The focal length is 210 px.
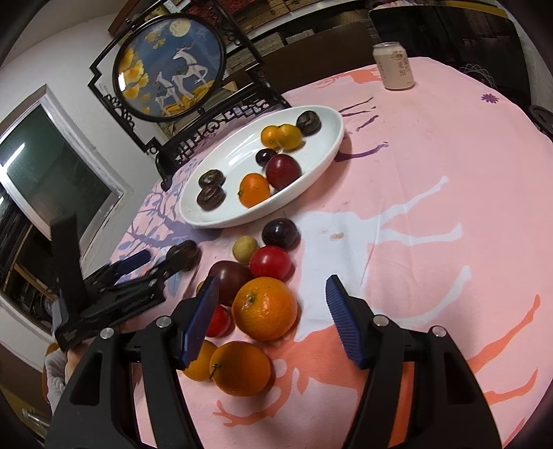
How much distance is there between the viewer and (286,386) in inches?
4.34

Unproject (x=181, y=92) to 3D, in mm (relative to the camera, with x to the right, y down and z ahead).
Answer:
(-232, -334, 422)

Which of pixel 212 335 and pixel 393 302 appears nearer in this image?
pixel 393 302

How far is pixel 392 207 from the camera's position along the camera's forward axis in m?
0.16

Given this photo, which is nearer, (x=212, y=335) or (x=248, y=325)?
(x=248, y=325)

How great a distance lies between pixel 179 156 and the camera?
543 millimetres

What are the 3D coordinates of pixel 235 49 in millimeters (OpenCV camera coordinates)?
(-224, -1028, 915)

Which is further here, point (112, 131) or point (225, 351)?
point (112, 131)

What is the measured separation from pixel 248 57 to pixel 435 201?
128.5 cm

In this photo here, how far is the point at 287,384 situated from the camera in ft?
0.36

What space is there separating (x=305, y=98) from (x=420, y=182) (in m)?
0.39

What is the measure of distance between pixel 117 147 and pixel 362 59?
5.096 feet

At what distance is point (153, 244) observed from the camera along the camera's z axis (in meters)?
0.34

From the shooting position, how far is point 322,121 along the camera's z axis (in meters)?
0.28

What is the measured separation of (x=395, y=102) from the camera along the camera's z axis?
0.25 meters

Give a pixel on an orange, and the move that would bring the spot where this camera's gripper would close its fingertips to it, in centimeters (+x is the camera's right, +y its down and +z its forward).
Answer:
(264, 308), offset (-0.7, 1.5, -0.3)

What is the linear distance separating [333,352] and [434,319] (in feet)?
0.22

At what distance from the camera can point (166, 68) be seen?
1.206 feet
